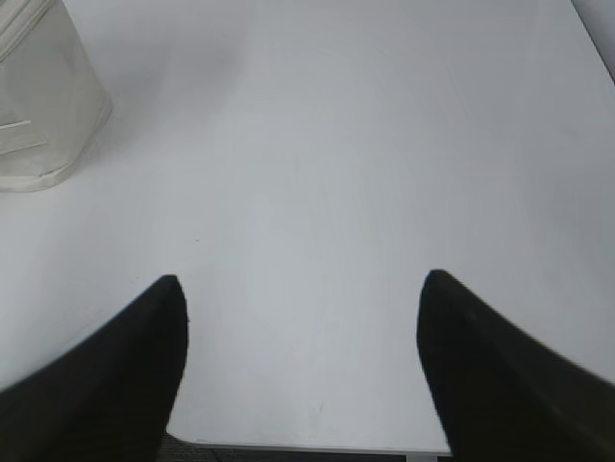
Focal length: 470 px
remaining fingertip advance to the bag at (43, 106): 227mm
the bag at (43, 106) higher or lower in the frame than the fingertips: higher
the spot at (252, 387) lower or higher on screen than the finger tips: lower
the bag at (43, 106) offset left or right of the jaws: 172mm to the left
